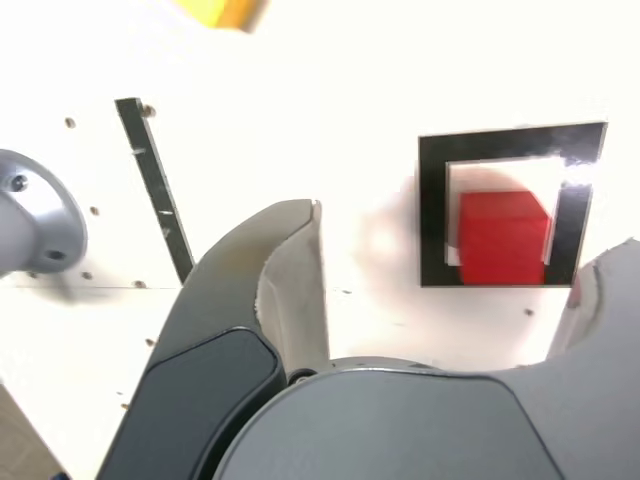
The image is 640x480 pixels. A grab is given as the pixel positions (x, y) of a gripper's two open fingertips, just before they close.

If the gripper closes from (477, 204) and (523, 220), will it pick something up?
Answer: No

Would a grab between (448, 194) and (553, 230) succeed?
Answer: Yes

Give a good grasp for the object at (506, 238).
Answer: [[438, 227], [550, 230]]

